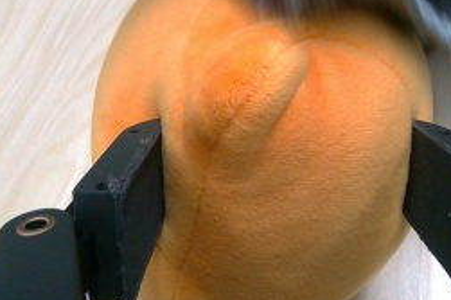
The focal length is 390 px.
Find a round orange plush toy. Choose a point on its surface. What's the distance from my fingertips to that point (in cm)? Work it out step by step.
Where the fingertips would meet: at (283, 146), depth ≈ 11.4 cm
Round orange plush toy: at (288, 99), depth ≈ 8.1 cm
Ahead = object depth − fingertip depth = 8.1 − 11.4 = -3.3 cm
Right of the fingertips ≈ -0.2 cm
Down from the fingertips ≈ -1.2 cm
Total distance = √(ahead² + right² + down²) = √((-3.3)² + (-0.2)² + (-1.2)²) = 3.5 cm
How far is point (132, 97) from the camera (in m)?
0.107
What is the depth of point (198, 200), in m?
0.087
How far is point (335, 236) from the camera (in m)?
0.086
